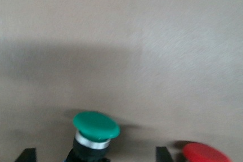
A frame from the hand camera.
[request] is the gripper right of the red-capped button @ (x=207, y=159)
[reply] No
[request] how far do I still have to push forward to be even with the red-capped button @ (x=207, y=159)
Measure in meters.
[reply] 0.007 m
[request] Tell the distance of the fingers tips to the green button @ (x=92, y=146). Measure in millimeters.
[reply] 8 mm
